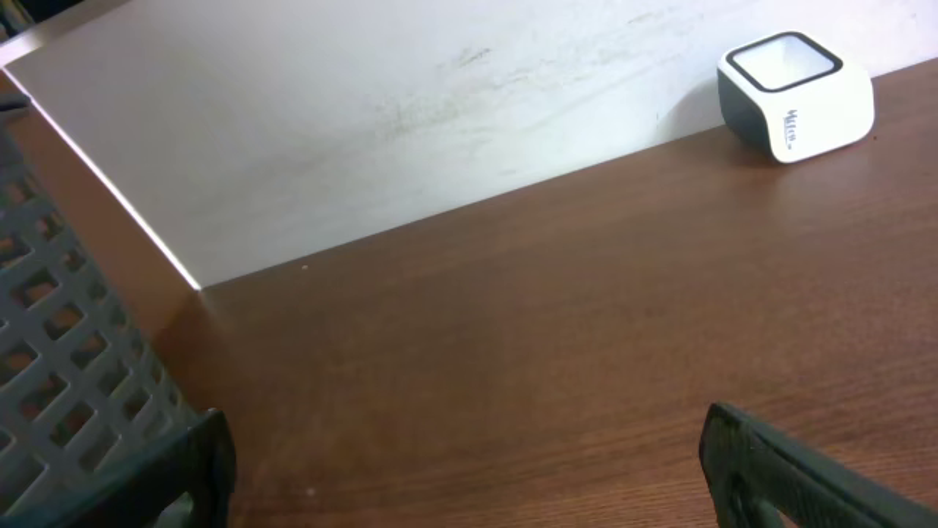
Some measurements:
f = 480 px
Does the end effector have to travel left to line up with the grey slatted basket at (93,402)?
Yes.

would 9 cm of forward travel leave the gripper short of the grey slatted basket
Yes.

